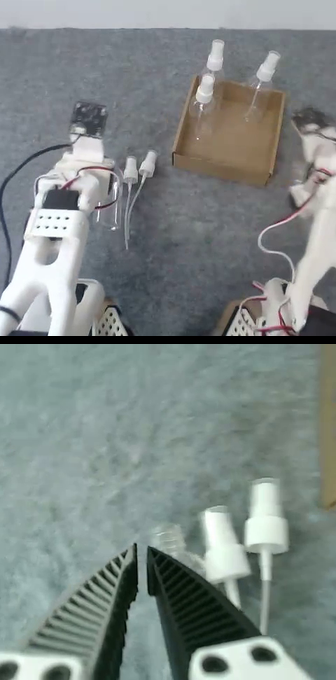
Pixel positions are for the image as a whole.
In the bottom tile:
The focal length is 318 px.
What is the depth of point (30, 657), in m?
0.073
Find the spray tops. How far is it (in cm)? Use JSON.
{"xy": [222, 547], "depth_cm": 16.4}
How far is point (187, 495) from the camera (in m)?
0.185
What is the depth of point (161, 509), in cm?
18.6
